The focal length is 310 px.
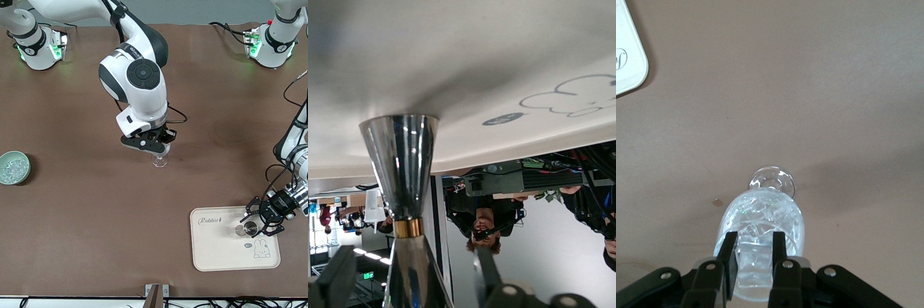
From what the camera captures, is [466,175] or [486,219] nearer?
[466,175]

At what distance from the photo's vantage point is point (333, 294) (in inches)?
4.93

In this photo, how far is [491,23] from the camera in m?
0.070

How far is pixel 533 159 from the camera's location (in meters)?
0.414

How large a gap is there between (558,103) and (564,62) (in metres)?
0.055

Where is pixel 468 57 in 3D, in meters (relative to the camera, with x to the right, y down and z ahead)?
(0.002, -0.027, 0.087)

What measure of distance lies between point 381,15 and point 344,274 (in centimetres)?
12.4

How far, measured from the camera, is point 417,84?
0.338 feet

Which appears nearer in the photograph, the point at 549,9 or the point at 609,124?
the point at 549,9

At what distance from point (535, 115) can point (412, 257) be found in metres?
0.100

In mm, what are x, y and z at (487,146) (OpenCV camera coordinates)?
(22, -6, 279)

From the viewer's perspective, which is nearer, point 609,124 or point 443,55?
point 443,55

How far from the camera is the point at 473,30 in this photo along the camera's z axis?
0.236 feet

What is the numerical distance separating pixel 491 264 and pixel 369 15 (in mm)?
112

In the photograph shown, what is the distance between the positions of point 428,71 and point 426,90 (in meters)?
0.017

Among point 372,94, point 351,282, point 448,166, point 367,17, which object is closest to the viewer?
point 367,17

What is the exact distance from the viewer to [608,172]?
331mm

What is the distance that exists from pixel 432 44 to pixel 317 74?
0.117ft

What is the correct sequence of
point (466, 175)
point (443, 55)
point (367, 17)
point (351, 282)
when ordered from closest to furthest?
point (367, 17) < point (443, 55) < point (351, 282) < point (466, 175)

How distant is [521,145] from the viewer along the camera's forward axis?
268mm

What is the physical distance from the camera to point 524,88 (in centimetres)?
12.2

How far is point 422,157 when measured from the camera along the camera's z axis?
151mm

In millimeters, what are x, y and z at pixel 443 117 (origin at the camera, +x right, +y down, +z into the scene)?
(-9, -18, 155)
